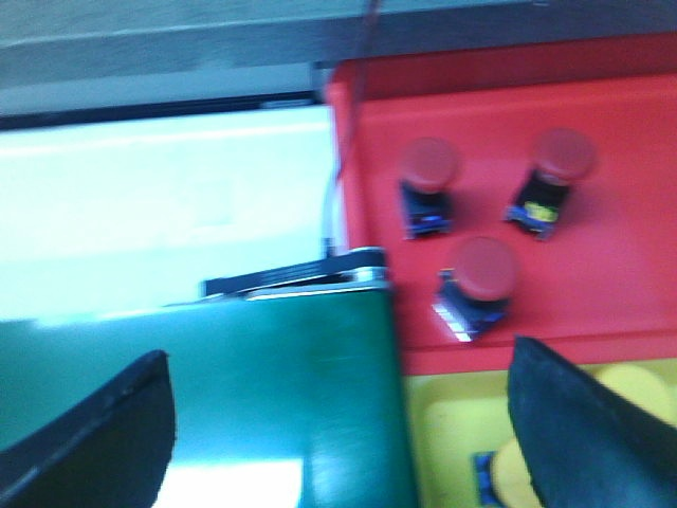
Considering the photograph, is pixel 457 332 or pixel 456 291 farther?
pixel 457 332

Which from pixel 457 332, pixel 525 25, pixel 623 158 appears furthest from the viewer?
pixel 623 158

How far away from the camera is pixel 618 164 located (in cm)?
39.4

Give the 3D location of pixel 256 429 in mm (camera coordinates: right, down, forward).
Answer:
(-39, 93, 260)

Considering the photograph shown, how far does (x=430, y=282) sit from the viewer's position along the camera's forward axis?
1.180ft

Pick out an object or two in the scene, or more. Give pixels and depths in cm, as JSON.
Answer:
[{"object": "yellow tray", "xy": [451, 434], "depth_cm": 31.8}, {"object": "yellow button", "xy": [508, 471], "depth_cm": 24.1}, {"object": "red tray", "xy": [625, 265], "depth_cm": 35.8}]

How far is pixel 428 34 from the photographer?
36.5 cm

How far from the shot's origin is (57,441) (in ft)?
0.26

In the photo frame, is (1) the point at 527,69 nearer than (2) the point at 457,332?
No

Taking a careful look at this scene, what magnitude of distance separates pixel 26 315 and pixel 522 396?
1.193 feet

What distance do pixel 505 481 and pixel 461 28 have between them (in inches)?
11.20

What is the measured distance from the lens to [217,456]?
0.839 ft

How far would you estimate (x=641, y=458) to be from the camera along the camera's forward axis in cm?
7.0

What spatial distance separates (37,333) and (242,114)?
0.765 ft

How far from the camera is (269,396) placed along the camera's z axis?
0.875ft

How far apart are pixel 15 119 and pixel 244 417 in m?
0.34

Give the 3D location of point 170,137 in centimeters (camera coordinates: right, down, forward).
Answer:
(-13.6, -8.6, 43.1)

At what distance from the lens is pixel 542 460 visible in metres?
0.10
